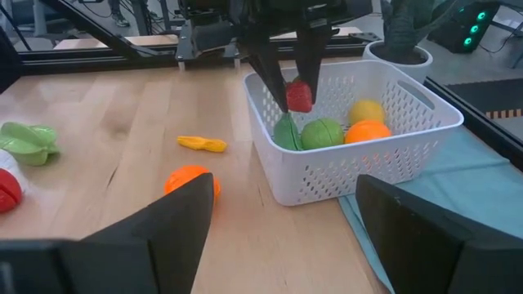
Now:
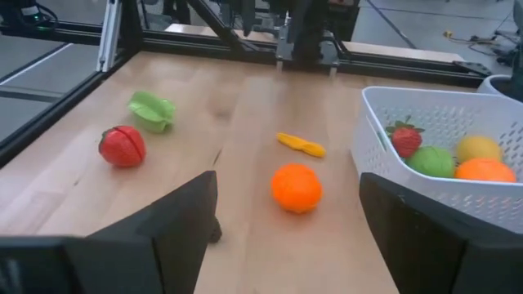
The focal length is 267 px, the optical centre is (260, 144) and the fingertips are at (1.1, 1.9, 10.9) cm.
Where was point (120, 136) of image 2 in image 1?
out of view
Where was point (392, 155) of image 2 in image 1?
[265, 138]
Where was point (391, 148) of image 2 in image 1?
[264, 131]
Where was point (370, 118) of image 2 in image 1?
[251, 105]
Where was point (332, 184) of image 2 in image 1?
[235, 178]
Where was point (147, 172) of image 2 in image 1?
[24, 214]
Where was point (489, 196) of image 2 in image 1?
[371, 154]
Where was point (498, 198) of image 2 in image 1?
[379, 154]
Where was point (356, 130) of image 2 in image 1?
[250, 118]
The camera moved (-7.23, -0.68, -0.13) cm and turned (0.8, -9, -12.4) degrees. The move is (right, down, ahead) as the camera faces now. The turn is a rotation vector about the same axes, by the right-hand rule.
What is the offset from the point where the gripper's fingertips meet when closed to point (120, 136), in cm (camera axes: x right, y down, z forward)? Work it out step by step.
Same point in image 1: out of view, so can't triangulate
Depth ≈ 28.6 cm
Right of the camera ≈ -15.2 cm
Down from the camera ≈ -0.9 cm
From the fingertips = (right, down, depth) - fingertips = (-15.2, -0.9, 28.6) - (1.1, 1.9, 10.9) = (-16.3, -2.8, 17.7) cm
Would the fingertips close on that exact spot? no
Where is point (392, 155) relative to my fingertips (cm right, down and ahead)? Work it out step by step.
Same point in image 1: (265, 138)
Lens distortion: small
With the camera's turn undone = (265, 138) rotated by (-0.8, 9, 12.4) degrees = (308, 147)
Parallax in x = 308 - 392 = -84 px
Pixels from centre = 308 - 260 = 48 px
Depth = (focal length * move right - pixels from centre * move ahead) / parallax = (267 * (-7.23) - 48 * (-0.13)) / (-84) = (-1930.41 - (-6.24)) / (-84) = -1924.17 / (-84) = 22.9 cm
Right of the camera = (x - centre x) * depth / focal length = (392 - 260) * 22.9 / 267 = 11.3 cm
Down from the camera = (y - centre y) * depth / focal length = (155 - 144) * 22.9 / 267 = 0.9 cm
From the fingertips = (right, down, depth) - fingertips = (11.3, 0.9, 22.9) - (1.1, 1.9, 10.9) = (10.2, -1.0, 12.0) cm
Would the fingertips close on that exact spot? no
